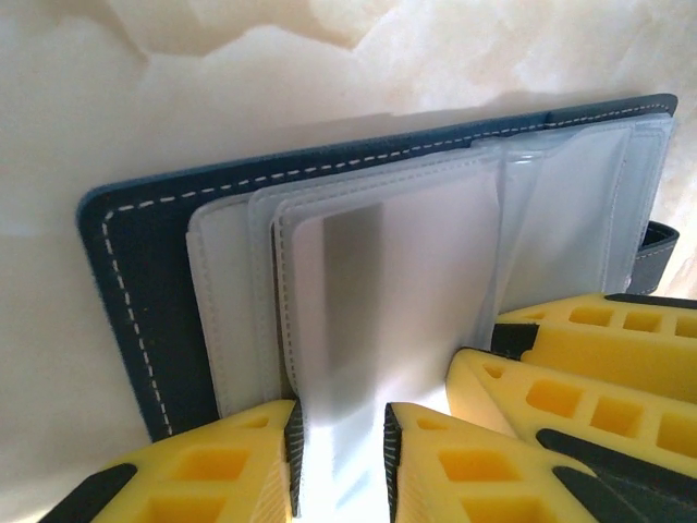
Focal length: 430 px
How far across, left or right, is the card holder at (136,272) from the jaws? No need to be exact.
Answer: 3 centimetres to the left.
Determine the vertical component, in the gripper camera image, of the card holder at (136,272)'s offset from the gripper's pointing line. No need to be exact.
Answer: 4 centimetres up.
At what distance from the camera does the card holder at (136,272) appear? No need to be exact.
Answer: 7 centimetres.
